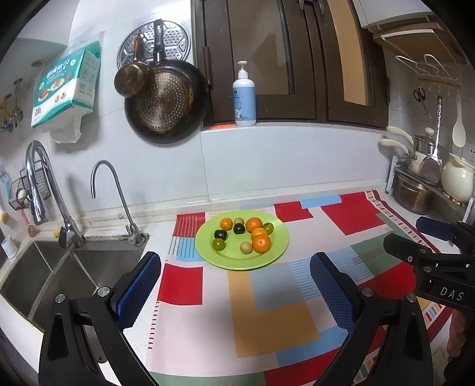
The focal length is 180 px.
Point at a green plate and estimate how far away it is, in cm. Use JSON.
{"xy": [230, 257], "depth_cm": 37.1}
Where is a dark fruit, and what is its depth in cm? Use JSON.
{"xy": [240, 228], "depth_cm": 43.8}
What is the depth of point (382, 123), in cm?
52.1
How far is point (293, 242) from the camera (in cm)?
40.6
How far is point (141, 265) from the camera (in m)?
0.087
